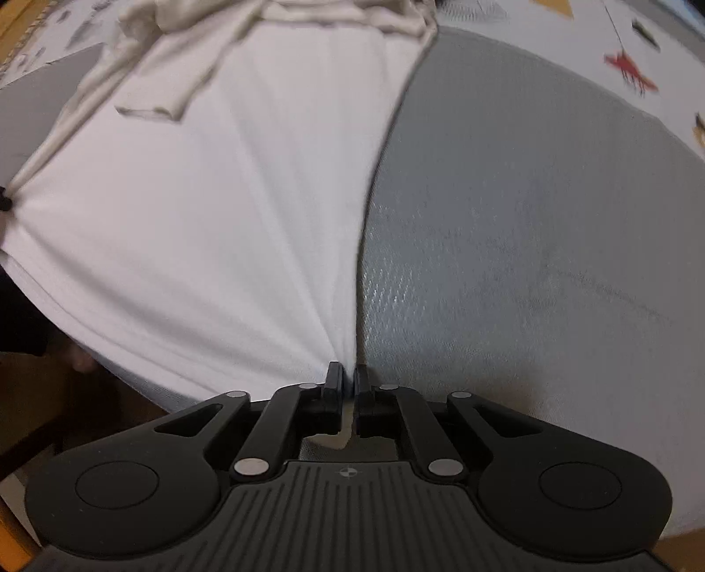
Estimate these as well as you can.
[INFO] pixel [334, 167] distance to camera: 197 mm
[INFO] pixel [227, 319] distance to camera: 169 mm
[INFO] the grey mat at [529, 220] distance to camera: 184 mm
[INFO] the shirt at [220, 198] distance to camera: 189 mm
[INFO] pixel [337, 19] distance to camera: 218 mm
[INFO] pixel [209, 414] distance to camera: 79 mm
